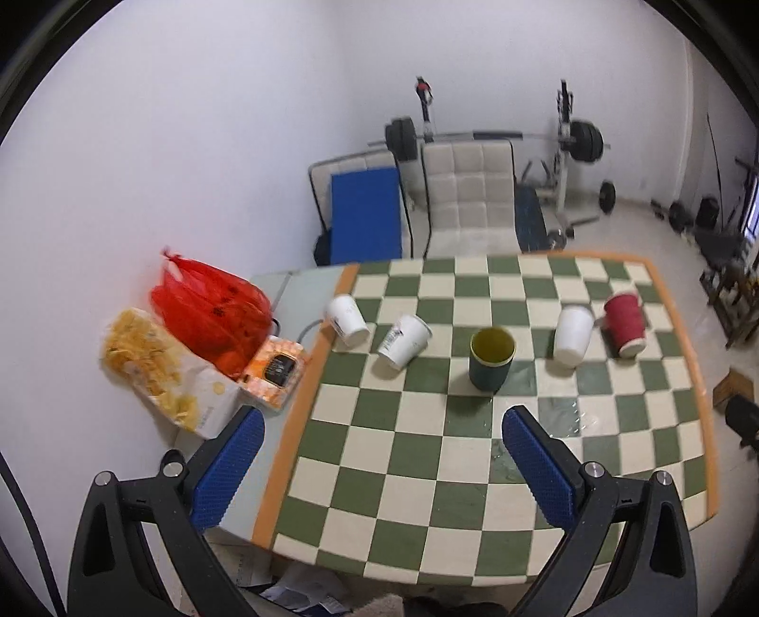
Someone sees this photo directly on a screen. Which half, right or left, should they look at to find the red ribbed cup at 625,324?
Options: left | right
right
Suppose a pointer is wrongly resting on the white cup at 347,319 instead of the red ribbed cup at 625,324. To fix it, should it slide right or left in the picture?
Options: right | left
right
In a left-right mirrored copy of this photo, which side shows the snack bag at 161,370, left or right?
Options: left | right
right
